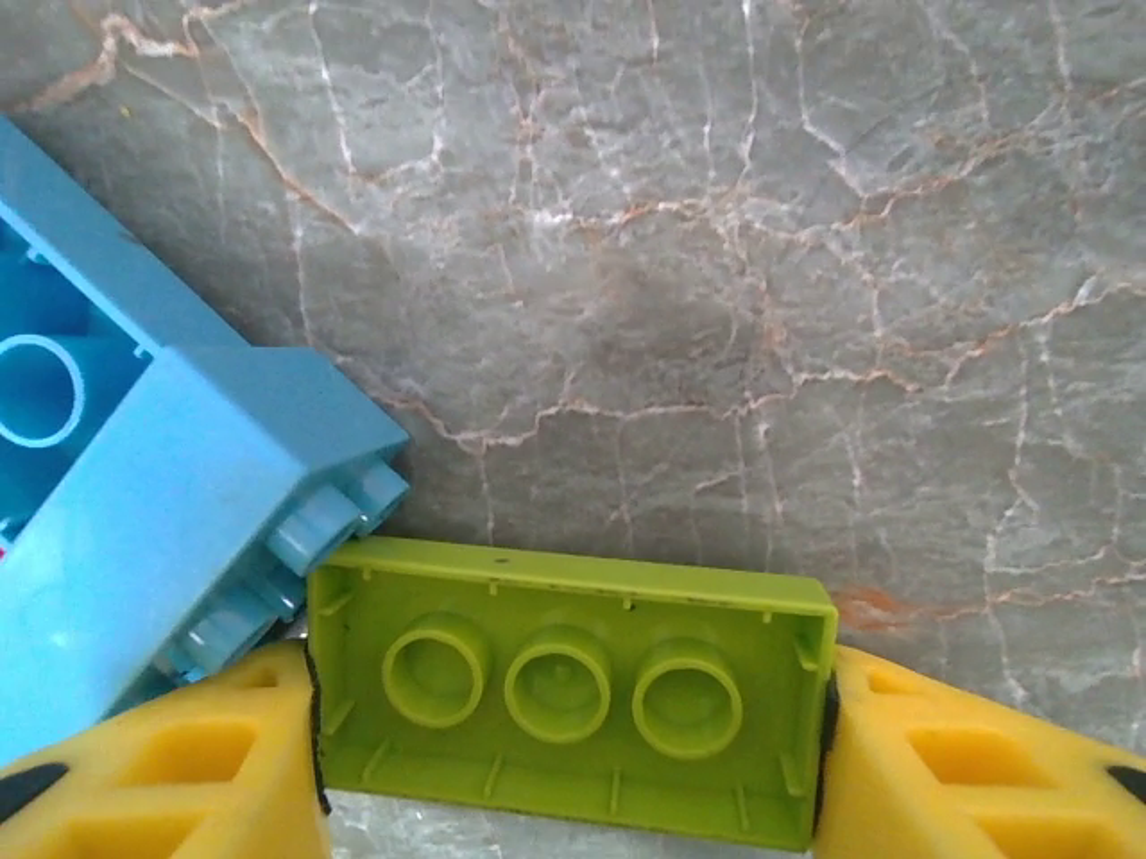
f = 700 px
Input: To touch the light-blue lego near (188, 466) and then the green brick near (622, 693), should the gripper travel to the left or right?
Output: right
Input: Going to the green brick near (622, 693) after the light-blue lego near (188, 466), would the gripper head right or left?
Output: right
Input: If detections are sorted by top-left-origin y in descending order, which comes first, the light-blue lego near (188, 466) or the green brick near (622, 693)?
Output: the green brick
Input: If the photo is trimmed a little at a time from the bottom, which of the light-blue lego near (188, 466) or the green brick near (622, 693) gets cut off first?
Output: the green brick
